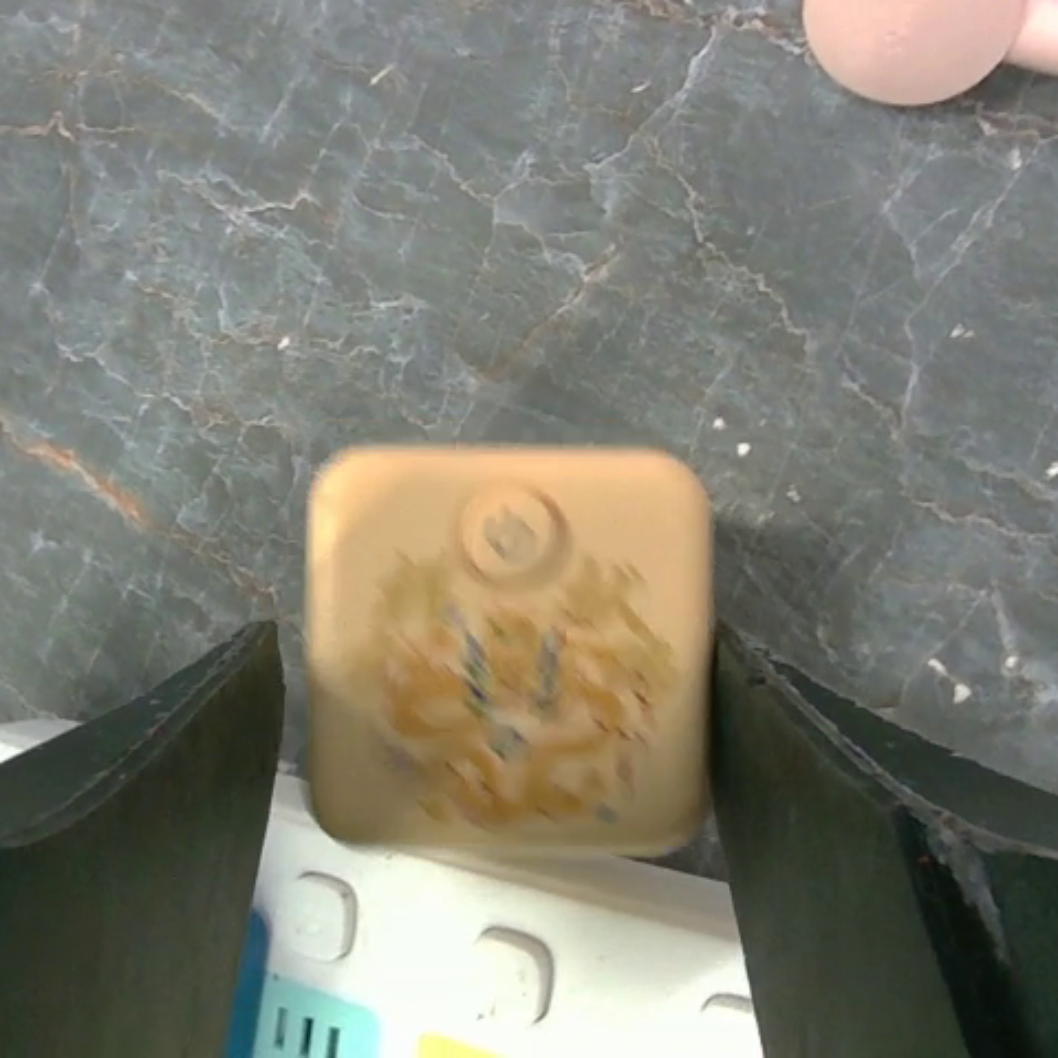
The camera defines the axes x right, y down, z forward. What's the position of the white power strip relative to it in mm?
(11, 74, 166)

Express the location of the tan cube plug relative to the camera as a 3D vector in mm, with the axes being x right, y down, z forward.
(1, 6, 127)

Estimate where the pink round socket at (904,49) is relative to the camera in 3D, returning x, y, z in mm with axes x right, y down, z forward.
(73, -87, 169)

